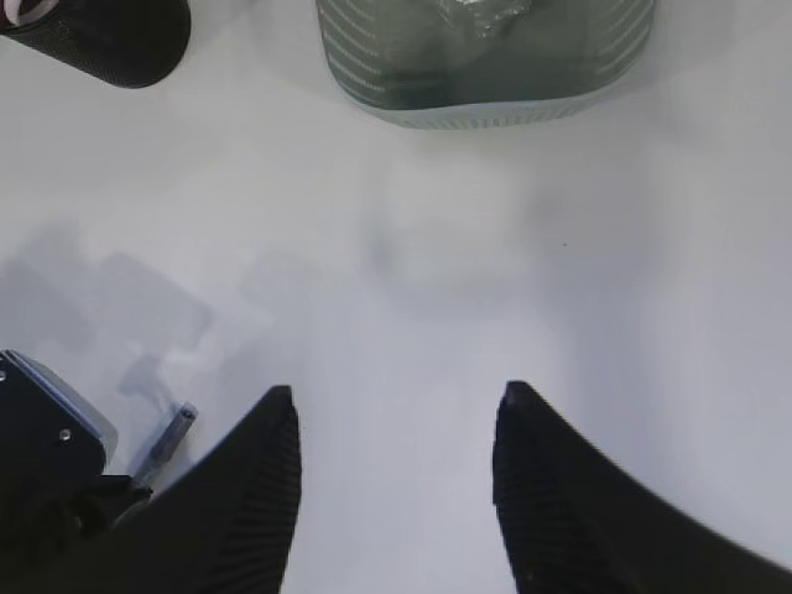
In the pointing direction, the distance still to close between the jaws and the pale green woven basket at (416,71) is 28.3 centimetres.
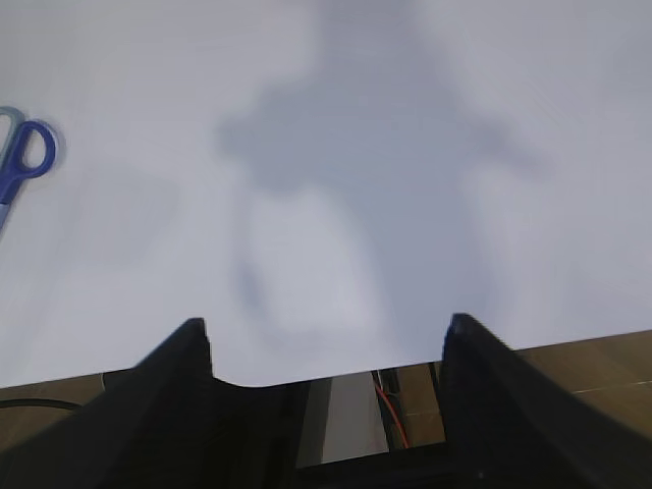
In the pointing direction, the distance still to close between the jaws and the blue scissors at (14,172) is 19.7 centimetres.
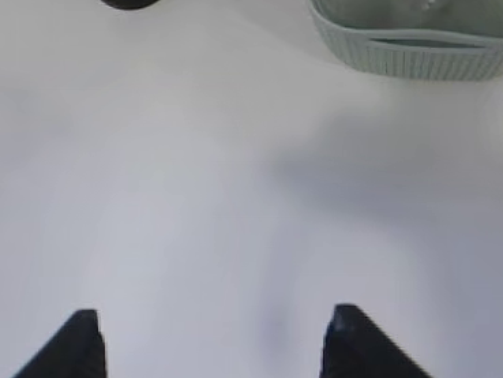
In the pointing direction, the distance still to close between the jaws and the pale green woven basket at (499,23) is 35.1 centimetres.
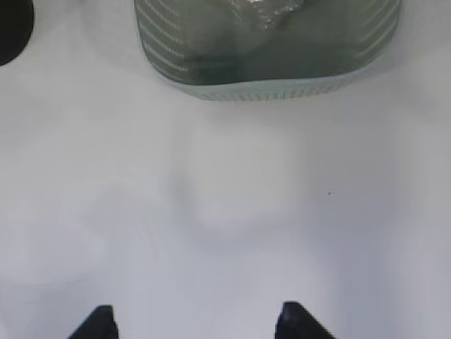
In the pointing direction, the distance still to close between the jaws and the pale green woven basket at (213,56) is 28.3 centimetres.
